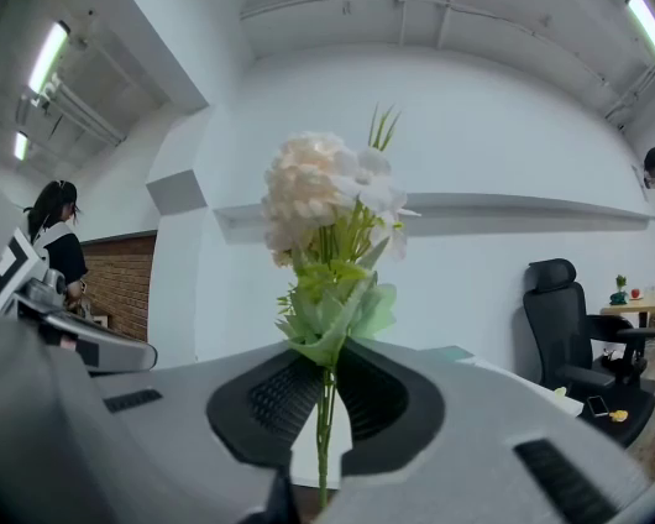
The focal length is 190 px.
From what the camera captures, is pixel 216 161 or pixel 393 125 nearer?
pixel 393 125

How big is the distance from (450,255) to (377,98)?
100.8cm

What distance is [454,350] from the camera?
0.681 metres

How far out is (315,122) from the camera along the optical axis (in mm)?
880

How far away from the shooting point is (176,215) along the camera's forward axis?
0.884 m

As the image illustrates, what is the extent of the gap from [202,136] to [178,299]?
870 millimetres

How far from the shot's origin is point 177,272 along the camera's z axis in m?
0.813

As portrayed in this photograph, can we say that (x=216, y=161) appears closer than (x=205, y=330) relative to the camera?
No

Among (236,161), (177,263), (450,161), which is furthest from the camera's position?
(236,161)

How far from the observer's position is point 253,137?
0.924 meters

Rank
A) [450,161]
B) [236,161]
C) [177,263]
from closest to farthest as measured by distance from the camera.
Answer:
[450,161], [177,263], [236,161]

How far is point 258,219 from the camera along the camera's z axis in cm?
101.0

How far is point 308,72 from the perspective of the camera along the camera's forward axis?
99.2cm

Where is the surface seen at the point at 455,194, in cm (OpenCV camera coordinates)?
(59.7, -30.4, 73.1)

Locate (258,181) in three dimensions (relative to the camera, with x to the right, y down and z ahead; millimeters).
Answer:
(-351, -408, 864)

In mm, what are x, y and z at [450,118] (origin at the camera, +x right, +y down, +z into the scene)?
(727, -830, 787)

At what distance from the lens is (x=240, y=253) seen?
0.989 meters

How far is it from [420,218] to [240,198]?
93.1 cm

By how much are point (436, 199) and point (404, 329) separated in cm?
63.4

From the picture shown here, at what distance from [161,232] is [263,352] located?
126.4 cm

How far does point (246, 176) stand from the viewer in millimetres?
881

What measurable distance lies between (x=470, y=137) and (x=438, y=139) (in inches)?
8.49

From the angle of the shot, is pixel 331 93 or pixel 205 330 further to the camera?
pixel 331 93
